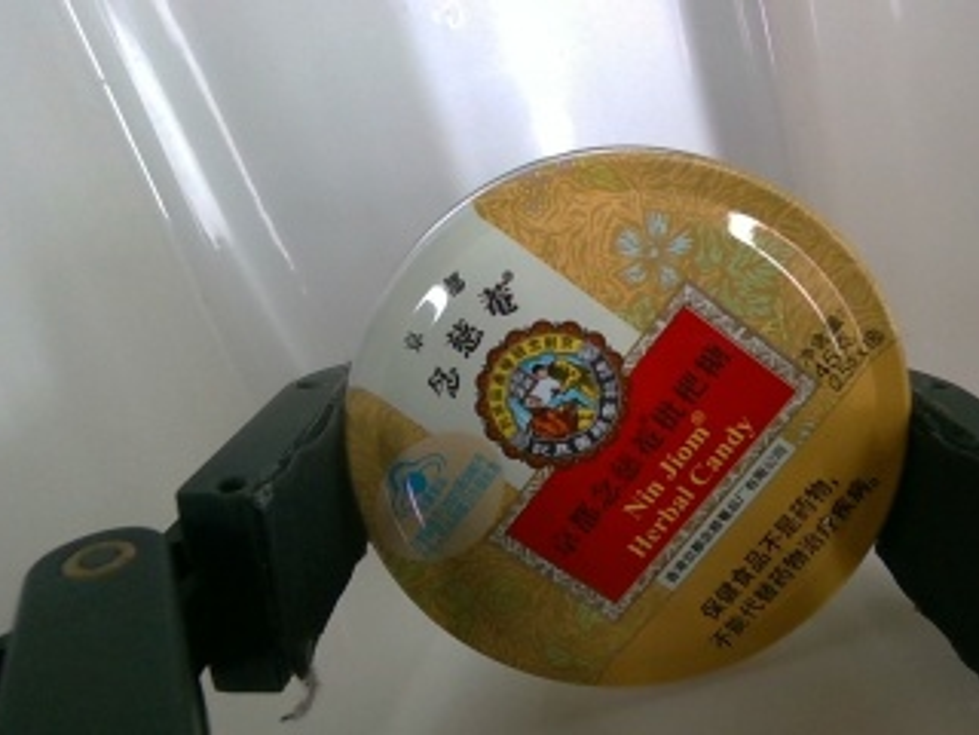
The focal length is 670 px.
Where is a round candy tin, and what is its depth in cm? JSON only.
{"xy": [628, 405], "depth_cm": 7.3}
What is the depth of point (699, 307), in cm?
7.1
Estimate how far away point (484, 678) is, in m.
0.191
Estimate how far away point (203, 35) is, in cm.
14.0
